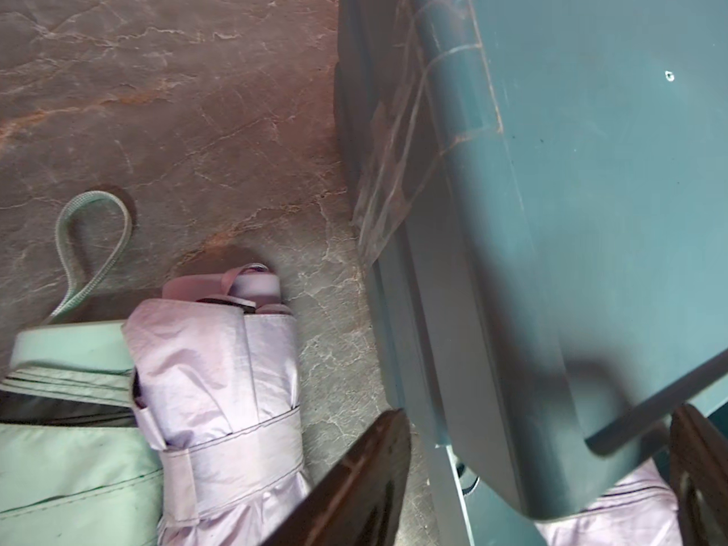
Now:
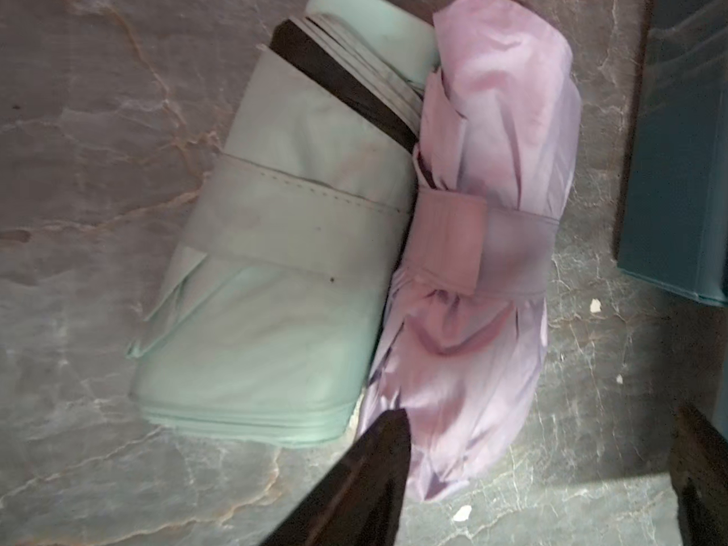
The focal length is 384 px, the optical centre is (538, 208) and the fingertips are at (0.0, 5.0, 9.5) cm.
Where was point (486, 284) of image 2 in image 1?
[218, 503]
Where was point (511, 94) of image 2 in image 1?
[192, 361]
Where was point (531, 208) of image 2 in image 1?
[244, 425]
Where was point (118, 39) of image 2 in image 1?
out of view
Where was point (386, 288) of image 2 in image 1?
[153, 541]
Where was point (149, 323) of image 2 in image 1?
out of view
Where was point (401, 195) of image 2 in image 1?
[141, 463]
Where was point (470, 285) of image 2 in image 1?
[194, 516]
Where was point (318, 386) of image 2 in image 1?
out of view
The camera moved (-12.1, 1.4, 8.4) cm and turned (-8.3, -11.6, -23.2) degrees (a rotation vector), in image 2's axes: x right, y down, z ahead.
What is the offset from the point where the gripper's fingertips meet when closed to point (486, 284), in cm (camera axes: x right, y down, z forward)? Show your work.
Match in image 1: (218, 503)
Lens distortion: small
Corrected for the turn = (218, 503) rotated by (8.3, 11.6, 23.2) degrees = (287, 289)
Disparity in x = 287 - 486 = -199 px
Pixels from centre = 287 - 538 = -251 px
Depth = (focal length * move right - pixels from centre * move ahead) / disparity = (384 * (-12.1) - (-251) * 8.4) / (-199) = (-4646.4 - (-2108.4)) / (-199) = -2538 / (-199) = 12.8 cm
Right of the camera = (x - centre x) * depth / focal length = (486 - 538) * 12.8 / 384 = -1.7 cm
Down from the camera = (y - centre y) * depth / focal length = (284 - 208) * 12.8 / 384 = 2.5 cm
From the fingertips = (right, down, depth) - fingertips = (-1.7, 2.5, 12.8) - (0.0, 5.0, 9.5) = (-1.7, -2.5, 3.3) cm
Would the fingertips close on that exact spot? no
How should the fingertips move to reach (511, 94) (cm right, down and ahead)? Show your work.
Match in image 1: (192, 361)
Lens distortion: small
Corrected for the turn = (192, 361) rotated by (8.3, 11.6, 23.2) degrees = (301, 175)
Disparity in x = 301 - 511 = -210 px
Pixels from centre = 301 - 538 = -237 px
Depth = (focal length * move right - pixels from centre * move ahead) / disparity = (384 * (-12.1) - (-237) * 8.4) / (-210) = (-4646.4 - (-1990.8)) / (-210) = -2655.6 / (-210) = 12.6 cm
Right of the camera: about -0.9 cm
Down from the camera: about -3.6 cm
From the fingertips = (right, down, depth) - fingertips = (-0.9, -3.6, 12.6) - (0.0, 5.0, 9.5) = (-0.9, -8.6, 3.1) cm
Would the fingertips close on that exact spot? no
